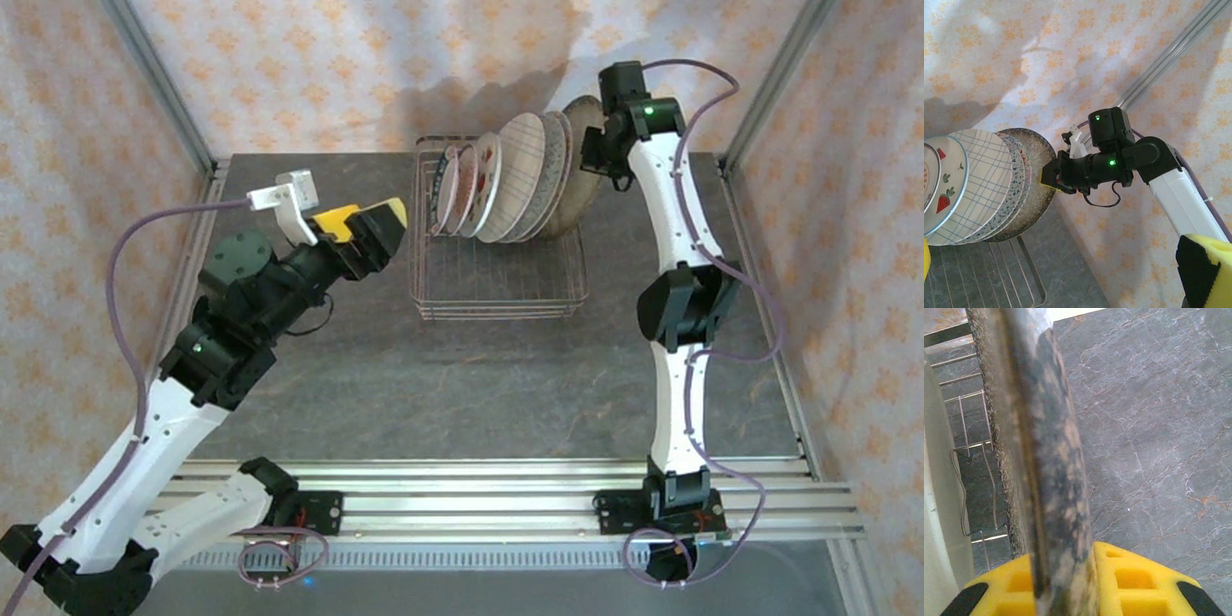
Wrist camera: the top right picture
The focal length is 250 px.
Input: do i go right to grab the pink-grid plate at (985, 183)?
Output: No.
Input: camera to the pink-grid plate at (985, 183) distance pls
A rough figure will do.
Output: It's 19 inches away.
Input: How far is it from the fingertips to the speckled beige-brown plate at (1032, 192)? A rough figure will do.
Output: The gap is 17 inches.
